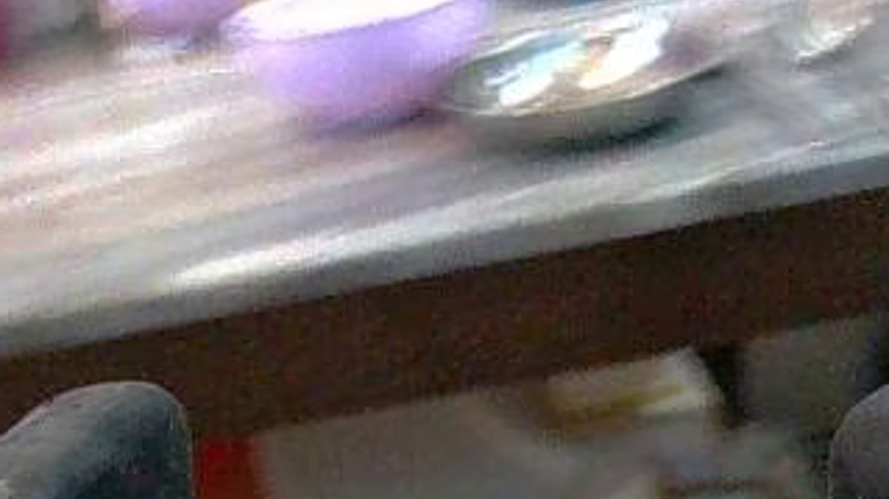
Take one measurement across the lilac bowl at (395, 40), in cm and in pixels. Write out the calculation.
Actual size ≈ 13.1 cm
Opposite edges: (254, 73), (492, 18)
Size in pixels = √((492 - 254)² + (73 - 18)²) = 244 px
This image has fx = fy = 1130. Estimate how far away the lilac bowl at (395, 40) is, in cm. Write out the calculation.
Distance from the camera = focal length × actual size / size in pixels = 1130 × 13.1 / 244 = 60.7 cm
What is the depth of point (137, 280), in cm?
47.8
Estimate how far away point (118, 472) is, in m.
0.082
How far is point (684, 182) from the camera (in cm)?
46.5
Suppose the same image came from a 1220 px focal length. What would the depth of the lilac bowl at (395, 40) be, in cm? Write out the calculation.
Distance from the camera = focal length × actual size / size in pixels = 1220 × 13.1 / 244 = 65.5 cm
